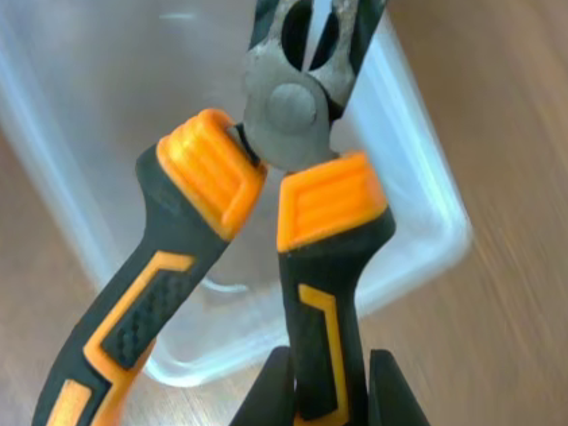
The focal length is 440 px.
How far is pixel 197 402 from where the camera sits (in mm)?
334

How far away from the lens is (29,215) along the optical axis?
331 millimetres

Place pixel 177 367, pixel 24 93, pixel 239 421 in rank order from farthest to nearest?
pixel 24 93
pixel 177 367
pixel 239 421

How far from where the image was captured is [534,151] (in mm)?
334

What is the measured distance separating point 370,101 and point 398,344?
0.189m

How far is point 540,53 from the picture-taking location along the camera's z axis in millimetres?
333

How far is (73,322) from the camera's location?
333 millimetres

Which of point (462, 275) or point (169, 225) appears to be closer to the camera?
point (169, 225)

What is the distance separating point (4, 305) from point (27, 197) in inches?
3.10

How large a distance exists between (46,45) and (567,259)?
0.431 metres

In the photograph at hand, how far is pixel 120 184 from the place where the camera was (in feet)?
1.085

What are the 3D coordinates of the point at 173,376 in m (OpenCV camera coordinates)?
(-0.057, 0.085, 0.234)

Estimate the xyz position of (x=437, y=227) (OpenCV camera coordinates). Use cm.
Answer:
(8.7, 0.8, 24.0)

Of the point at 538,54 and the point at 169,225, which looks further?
the point at 538,54

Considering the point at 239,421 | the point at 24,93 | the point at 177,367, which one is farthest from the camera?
the point at 24,93

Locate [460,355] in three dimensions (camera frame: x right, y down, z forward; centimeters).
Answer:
(14.1, 11.3, 33.6)

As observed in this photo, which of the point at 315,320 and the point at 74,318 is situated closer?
the point at 315,320

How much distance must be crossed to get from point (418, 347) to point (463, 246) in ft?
0.286

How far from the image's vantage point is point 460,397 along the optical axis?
33.6 cm

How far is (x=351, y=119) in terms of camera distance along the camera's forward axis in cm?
33.0

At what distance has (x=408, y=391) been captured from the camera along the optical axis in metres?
0.071

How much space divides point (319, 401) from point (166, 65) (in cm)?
30.5

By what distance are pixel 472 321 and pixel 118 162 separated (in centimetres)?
29.7
